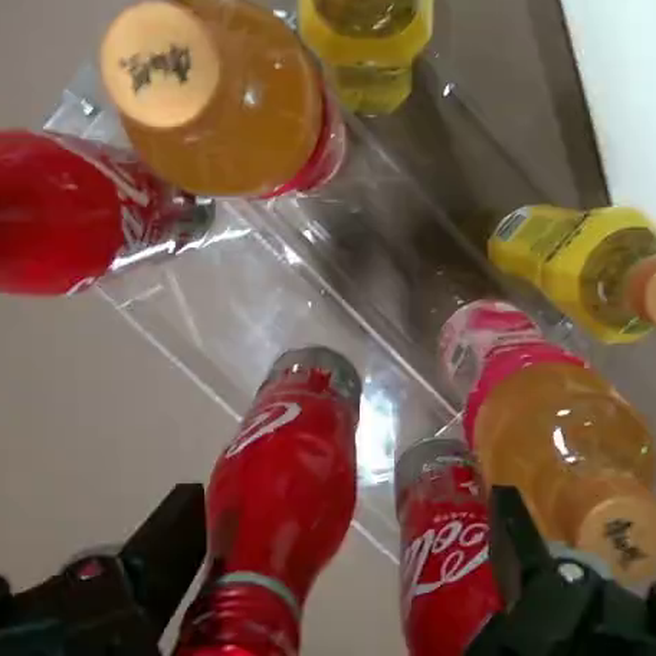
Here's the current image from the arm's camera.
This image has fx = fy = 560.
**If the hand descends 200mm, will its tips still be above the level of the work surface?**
Yes

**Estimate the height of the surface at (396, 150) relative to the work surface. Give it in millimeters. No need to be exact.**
Its height is 0mm.

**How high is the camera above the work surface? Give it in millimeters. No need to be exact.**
The camera is at 435mm.

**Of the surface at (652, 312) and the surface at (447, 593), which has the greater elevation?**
It's the surface at (447, 593).

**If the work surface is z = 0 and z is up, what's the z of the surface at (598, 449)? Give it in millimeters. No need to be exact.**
It's 255mm up.

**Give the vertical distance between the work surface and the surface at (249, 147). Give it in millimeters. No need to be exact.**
It's 261mm up.

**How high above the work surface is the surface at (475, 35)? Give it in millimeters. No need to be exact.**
It's 0mm up.

